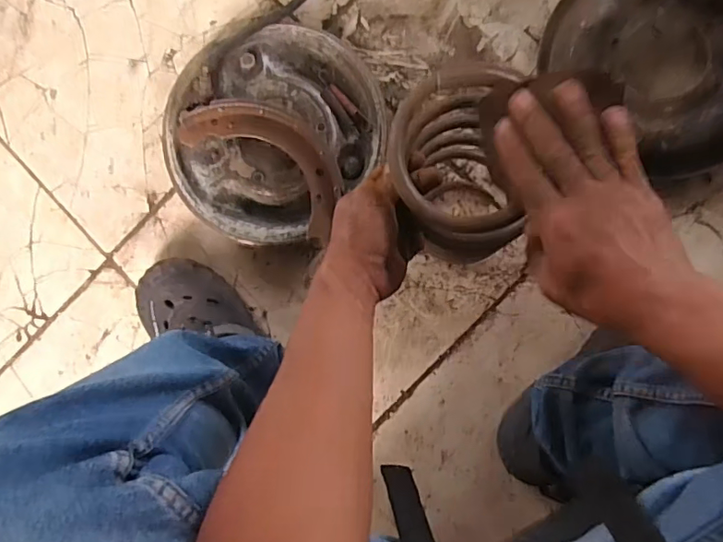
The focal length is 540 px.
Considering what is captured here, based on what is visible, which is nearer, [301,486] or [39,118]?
[301,486]

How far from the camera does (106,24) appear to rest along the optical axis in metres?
0.74

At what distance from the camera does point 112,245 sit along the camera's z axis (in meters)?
0.73

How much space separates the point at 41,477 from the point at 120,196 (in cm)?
53.6

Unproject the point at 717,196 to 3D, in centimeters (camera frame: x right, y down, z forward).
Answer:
(41.9, -8.8, 63.2)

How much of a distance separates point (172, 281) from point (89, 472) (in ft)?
1.26

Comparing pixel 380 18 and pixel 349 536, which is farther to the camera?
pixel 380 18

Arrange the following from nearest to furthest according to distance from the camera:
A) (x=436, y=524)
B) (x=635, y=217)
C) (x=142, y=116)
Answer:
1. (x=635, y=217)
2. (x=436, y=524)
3. (x=142, y=116)

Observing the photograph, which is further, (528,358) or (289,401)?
(528,358)

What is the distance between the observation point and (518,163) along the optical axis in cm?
35.6

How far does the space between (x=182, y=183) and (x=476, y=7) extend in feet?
1.42

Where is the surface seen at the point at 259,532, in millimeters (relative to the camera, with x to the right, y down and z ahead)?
(-52, 133, 272)

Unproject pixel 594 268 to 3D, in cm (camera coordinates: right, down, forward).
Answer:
(14.0, -0.1, 32.3)

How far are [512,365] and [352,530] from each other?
1.344 feet

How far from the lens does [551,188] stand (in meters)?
0.34

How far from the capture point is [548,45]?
0.65 metres

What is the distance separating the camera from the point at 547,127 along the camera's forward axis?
350 mm

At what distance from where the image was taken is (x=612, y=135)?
1.156ft

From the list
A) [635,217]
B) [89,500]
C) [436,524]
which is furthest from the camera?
[436,524]

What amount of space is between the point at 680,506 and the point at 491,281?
35.3 centimetres

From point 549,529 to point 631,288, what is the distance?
0.30 meters

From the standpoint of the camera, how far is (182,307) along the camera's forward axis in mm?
651

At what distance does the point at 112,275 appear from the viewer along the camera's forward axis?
2.411 feet
